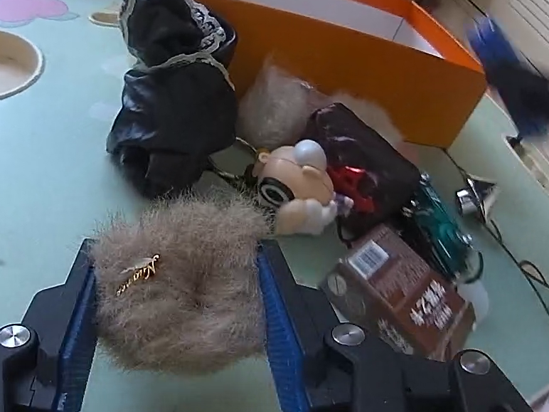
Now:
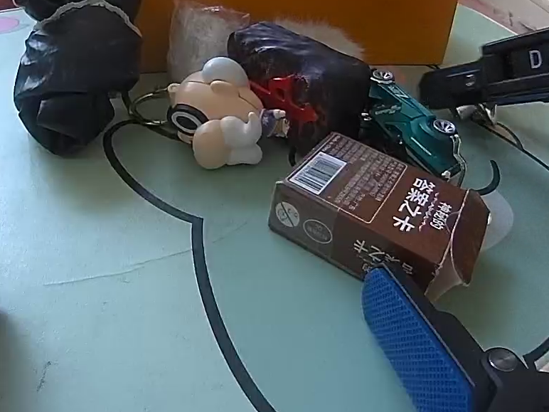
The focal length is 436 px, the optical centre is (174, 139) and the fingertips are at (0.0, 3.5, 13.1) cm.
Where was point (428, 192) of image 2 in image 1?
[439, 295]
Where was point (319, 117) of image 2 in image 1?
[375, 210]
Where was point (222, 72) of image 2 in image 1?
[312, 158]
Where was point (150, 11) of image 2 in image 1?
[238, 64]
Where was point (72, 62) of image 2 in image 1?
[181, 120]
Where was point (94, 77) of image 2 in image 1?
[201, 139]
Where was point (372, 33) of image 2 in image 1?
[407, 115]
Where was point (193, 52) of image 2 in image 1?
[270, 114]
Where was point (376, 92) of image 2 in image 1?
[418, 193]
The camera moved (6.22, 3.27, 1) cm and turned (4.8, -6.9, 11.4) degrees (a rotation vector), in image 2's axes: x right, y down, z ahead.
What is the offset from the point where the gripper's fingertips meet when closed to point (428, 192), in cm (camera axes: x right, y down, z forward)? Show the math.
Match in image 1: (439, 295)
Lens distortion: too large to triangulate
Estimated depth ≈ 11.8 cm
Right of the camera ≈ 7.9 cm
Down from the camera ≈ 1.7 cm
Offset = (right, down, depth) − fingertips = (7.9, 1.7, 11.8) − (0.0, 3.5, 13.1) = (7.9, -1.8, -1.3) cm
If I closed now, would that point be between the fingertips? no
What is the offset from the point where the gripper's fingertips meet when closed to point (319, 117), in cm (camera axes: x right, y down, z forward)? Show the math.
Match in image 1: (375, 210)
Lens distortion: too large to triangulate
Estimated depth ≈ 15.1 cm
Right of the camera ≈ 5.2 cm
Down from the camera ≈ -0.8 cm
Offset = (right, down, depth) − fingertips = (5.2, -0.8, 15.1) − (0.0, 3.5, 13.1) = (5.2, -4.3, 2.0) cm
If I closed now, would that point be between the fingertips? no
